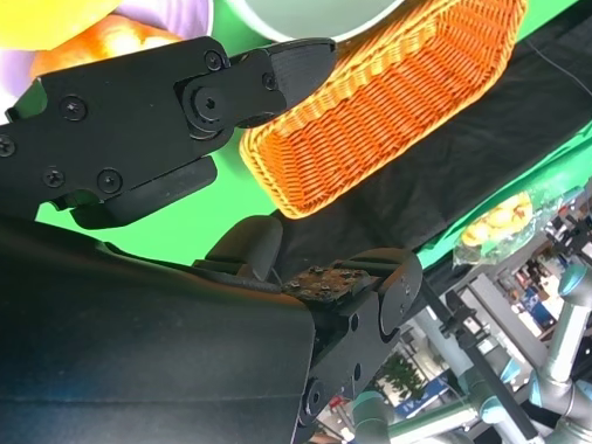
**Question:** Distance between the spot at column 142, row 74 and the spot at column 153, row 28 please
Answer in millimetres. Leave out the unit.
**Answer:** 253

**Question:** State how much farther from the camera the spot at column 338, row 206 is than the spot at column 351, row 321. Answer in millimetres. Leave out the unit.
**Answer:** 968

**Question:** How far is the spot at column 338, row 206 located from the spot at column 193, row 407, in millimetres? Leave out the unit.
**Answer:** 1010

